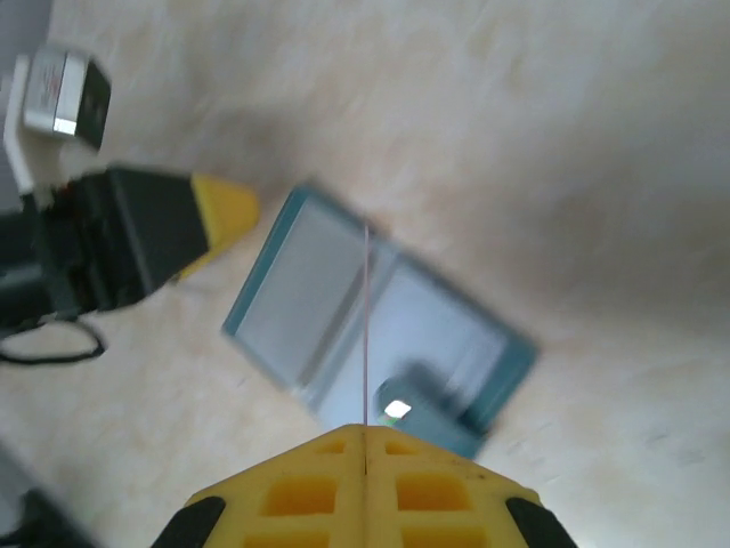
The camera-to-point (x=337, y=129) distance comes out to 259 mm.
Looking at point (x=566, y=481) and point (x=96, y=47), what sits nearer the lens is point (x=566, y=481).
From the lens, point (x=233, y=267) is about 302 mm away.
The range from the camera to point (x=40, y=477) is 449 mm.
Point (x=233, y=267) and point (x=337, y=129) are 115 mm apart.
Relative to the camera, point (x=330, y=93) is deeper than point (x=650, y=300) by 100 mm.
